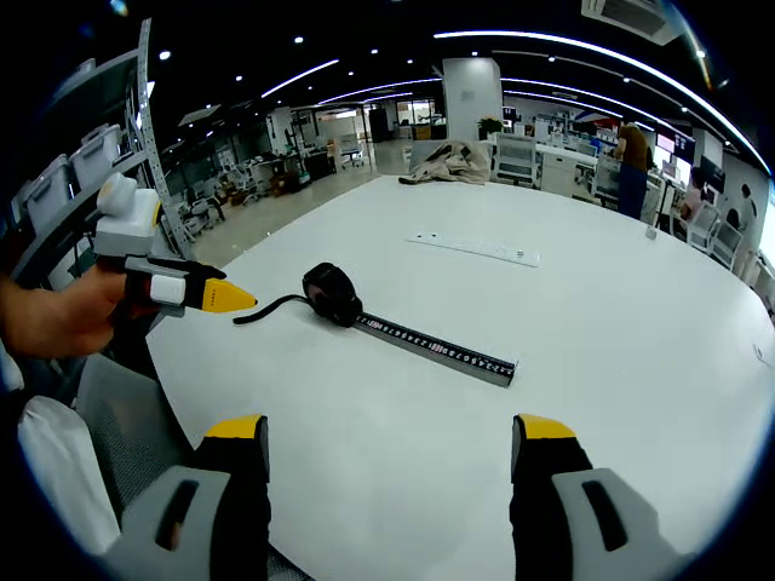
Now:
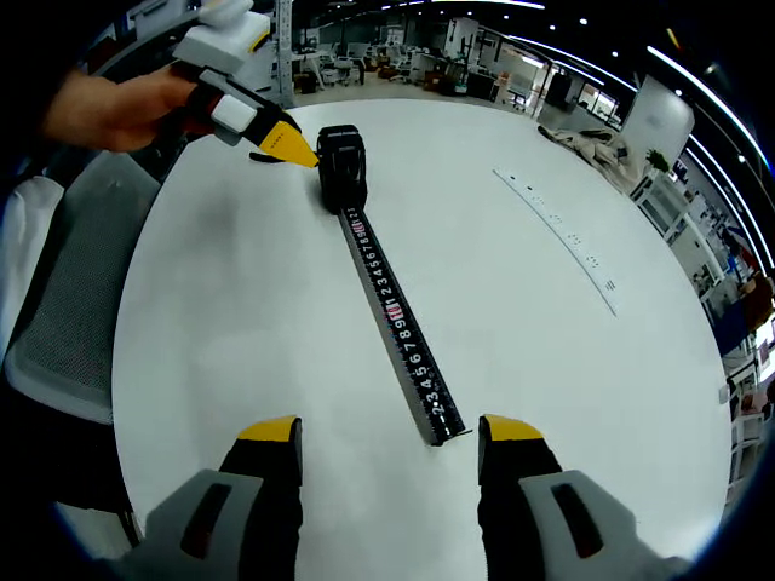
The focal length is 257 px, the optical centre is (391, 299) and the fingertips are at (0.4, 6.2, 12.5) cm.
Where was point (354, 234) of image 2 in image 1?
[376, 329]
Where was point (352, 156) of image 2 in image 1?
[341, 283]
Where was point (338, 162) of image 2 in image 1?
[327, 291]
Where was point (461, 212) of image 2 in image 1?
[415, 279]
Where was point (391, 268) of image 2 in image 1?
[415, 330]
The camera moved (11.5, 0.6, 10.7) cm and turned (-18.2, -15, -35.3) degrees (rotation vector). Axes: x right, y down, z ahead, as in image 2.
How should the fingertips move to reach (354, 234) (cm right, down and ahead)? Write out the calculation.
In image 1: (376, 329)
Lens distortion: small
Without the rotation = (376, 329) rotated by (18.2, 15, 35.3) degrees = (451, 257)
Shift in x = 451 - 354 = 97 px
Pixels from centre = 451 - 391 = 60 px
Depth = (focal length * move right - pixels from centre * move ahead) / shift = (257 * 11.5 - 60 * 10.7) / 97 = (2955.5 - 642) / 97 = 2313.5 / 97 = 23.9 cm
Right of the camera: about -3.6 cm
Down from the camera: about -6.3 cm
Offset = (right, down, depth) - fingertips = (-3.6, -6.3, 23.9) - (0.4, 6.2, 12.5) = (-4.0, -12.5, 11.4) cm
If I closed now, would that point be between the fingertips? no
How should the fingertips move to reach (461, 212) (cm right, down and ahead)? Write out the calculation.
In image 1: (415, 279)
Lens distortion: too large to triangulate
Depth: about 29.1 cm
Right of the camera: about 8.5 cm
Down from the camera: about -10.6 cm
Offset = (right, down, depth) - fingertips = (8.5, -10.6, 29.1) - (0.4, 6.2, 12.5) = (8.1, -16.8, 16.6) cm
If I closed now, would that point be between the fingertips? no
